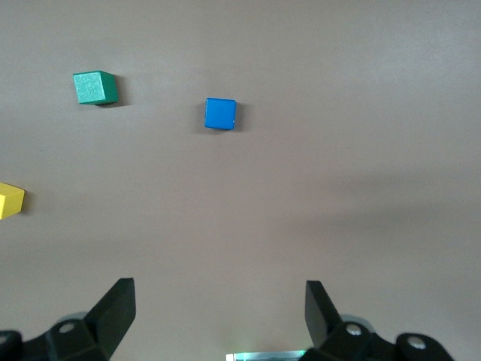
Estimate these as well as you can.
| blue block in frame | Y |
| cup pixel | no cup in view |
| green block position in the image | (95,86) |
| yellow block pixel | (10,200) |
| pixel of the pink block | no pink block visible |
